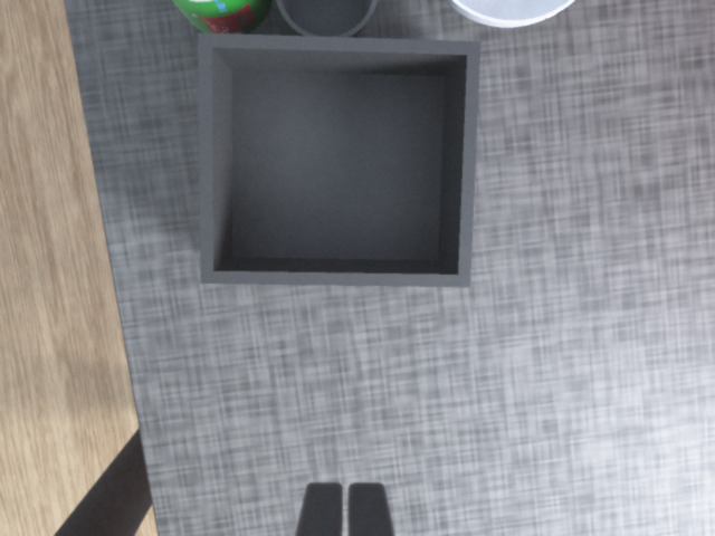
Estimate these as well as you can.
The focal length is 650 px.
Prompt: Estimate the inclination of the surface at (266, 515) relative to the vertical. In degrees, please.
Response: 90

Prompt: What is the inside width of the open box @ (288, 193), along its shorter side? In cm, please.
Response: 14.5

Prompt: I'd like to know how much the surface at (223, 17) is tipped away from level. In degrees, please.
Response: 90

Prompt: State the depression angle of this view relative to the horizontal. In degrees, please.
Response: 82

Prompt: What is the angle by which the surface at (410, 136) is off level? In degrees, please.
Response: 0

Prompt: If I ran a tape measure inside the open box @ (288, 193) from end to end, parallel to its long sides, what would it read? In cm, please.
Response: 16.5

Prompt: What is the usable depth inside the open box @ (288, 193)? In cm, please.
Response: 8.4

